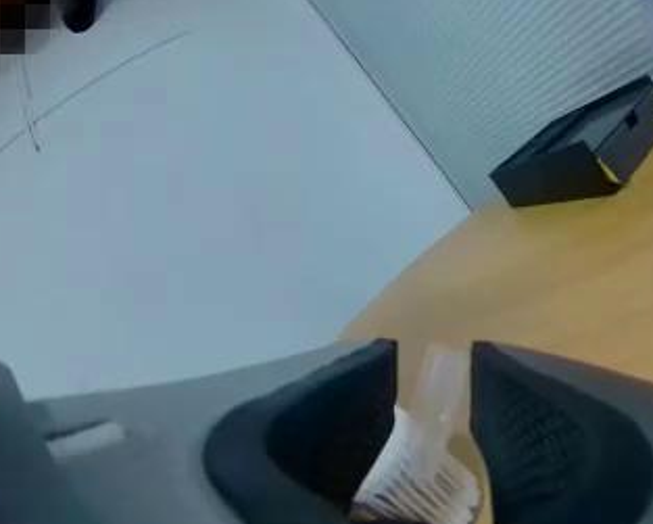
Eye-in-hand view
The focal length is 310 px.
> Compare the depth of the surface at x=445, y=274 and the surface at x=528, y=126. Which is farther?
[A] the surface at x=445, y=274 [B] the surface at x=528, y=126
[B] the surface at x=528, y=126
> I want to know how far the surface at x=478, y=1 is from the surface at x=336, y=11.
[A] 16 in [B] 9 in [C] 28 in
[C] 28 in
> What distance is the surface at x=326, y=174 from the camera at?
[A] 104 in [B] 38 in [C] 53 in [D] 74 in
[C] 53 in
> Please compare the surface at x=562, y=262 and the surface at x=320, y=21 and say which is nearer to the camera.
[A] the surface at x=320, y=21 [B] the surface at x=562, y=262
[B] the surface at x=562, y=262
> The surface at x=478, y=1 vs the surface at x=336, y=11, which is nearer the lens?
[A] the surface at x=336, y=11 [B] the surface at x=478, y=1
[B] the surface at x=478, y=1
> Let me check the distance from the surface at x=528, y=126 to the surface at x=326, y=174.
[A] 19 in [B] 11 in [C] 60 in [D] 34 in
[D] 34 in
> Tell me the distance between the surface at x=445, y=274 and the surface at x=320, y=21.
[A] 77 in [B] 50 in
[B] 50 in
